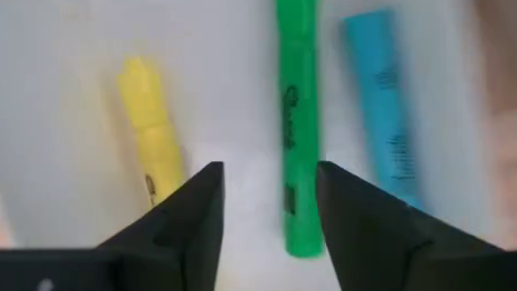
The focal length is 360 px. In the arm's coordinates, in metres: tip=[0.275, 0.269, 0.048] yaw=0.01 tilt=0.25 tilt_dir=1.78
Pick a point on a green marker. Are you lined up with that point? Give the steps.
Green marker: pixel (296, 113)
Where the gripper would land: (269, 147)
Gap right in the picture ≈ 0.010 m
Gap up in the picture ≈ 0.017 m
Picture right, in the arm's axes = (cos(yaw), sin(yaw)) = (cos(0.01), sin(0.01)) = (1.000, 0.010)
Picture up, in the arm's axes = (-sin(yaw), cos(yaw)) = (-0.010, 1.000)
Move = gap right × picture right + gap up × picture up = 0.010 × (1.000, 0.010) + 0.017 × (-0.010, 1.000) = (0.010, 0.017) m
Target = tip + move = (0.275, 0.269) + (0.010, 0.017) = (0.285, 0.286) m
Distance to move = √(0.010² + 0.017²) = 0.01972 m
Lined up (within 0.02 m)? 0.01972 < 0.02, so yes
